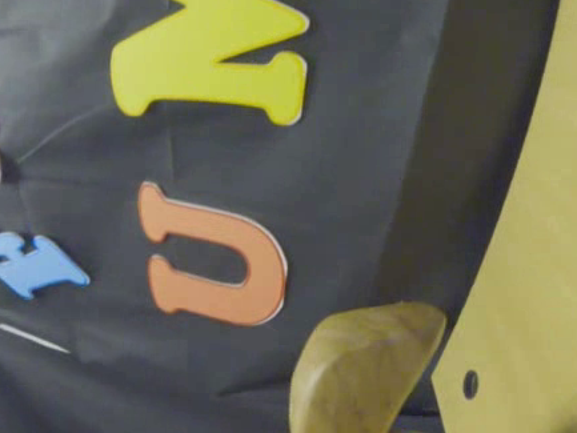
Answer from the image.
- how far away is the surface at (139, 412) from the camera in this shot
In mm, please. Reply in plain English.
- Relative to the camera, the surface at (139, 412) sits at a depth of 951 millimetres.
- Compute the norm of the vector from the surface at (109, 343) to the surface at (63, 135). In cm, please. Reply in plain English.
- Between the surface at (109, 343) and the surface at (63, 135), the distance is 59.3 centimetres.
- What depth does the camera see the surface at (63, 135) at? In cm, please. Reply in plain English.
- The z-distance from the camera to the surface at (63, 135) is 67.6 centimetres.
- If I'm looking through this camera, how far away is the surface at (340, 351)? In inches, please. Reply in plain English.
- The surface at (340, 351) has a depth from the camera of 3.6 inches.
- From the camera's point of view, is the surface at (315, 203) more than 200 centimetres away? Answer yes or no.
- no
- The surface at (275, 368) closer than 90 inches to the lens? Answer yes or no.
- yes
